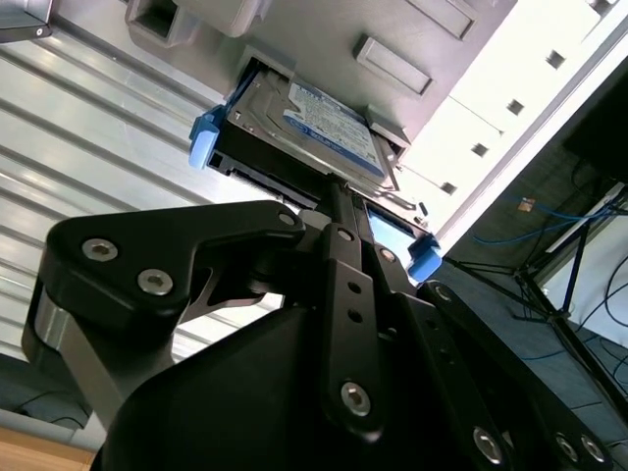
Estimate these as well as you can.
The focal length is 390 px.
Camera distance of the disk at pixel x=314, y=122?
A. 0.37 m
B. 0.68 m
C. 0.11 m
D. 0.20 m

D

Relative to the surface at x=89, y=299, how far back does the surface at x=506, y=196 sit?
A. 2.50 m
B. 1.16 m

B

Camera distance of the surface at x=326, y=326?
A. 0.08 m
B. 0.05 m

A

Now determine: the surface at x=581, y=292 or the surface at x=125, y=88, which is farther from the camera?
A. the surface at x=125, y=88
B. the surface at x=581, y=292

B

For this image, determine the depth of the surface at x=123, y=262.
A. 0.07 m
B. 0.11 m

A

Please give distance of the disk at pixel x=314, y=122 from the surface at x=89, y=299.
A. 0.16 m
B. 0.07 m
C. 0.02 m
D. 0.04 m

A

